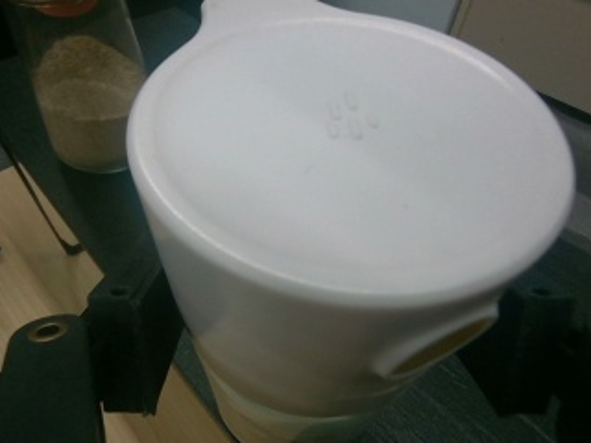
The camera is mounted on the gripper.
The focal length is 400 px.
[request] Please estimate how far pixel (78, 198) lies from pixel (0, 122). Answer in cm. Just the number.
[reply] 9.2
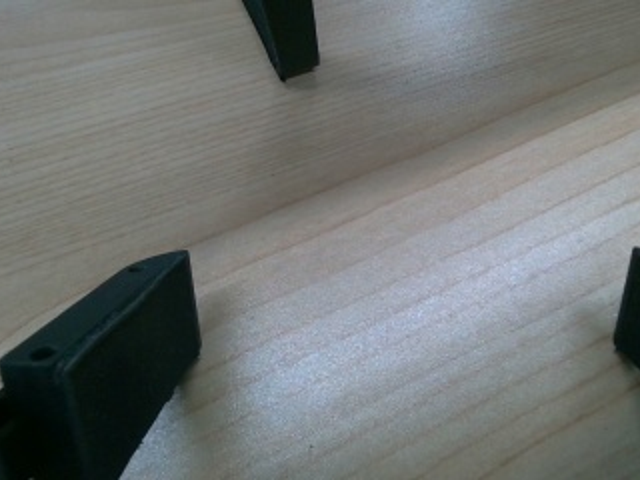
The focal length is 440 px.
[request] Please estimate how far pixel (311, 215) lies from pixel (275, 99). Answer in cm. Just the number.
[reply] 3.5
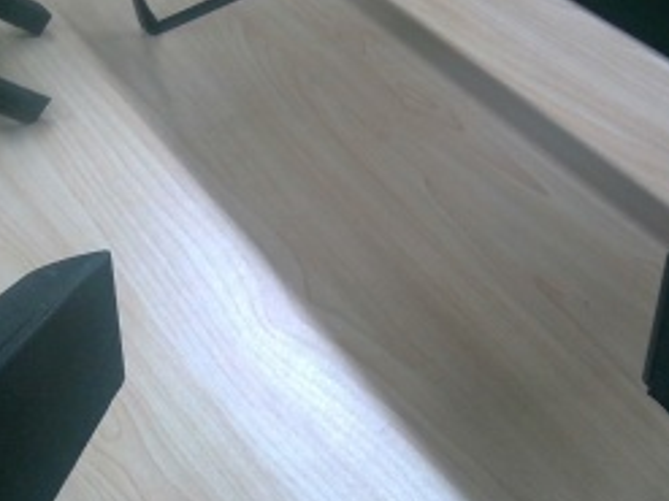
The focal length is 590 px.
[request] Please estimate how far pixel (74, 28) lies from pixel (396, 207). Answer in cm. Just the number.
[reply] 28.5
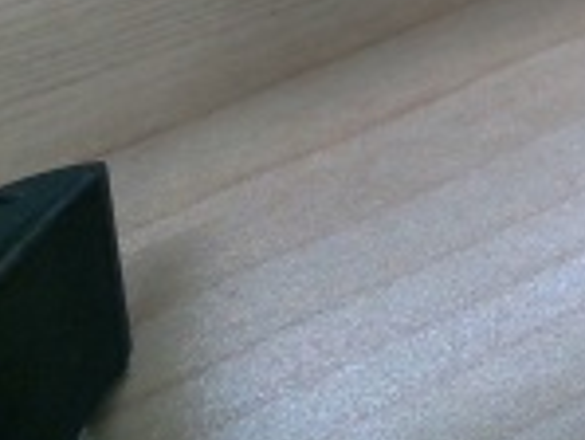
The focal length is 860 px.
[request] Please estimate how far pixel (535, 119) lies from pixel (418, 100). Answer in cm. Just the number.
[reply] 1.7
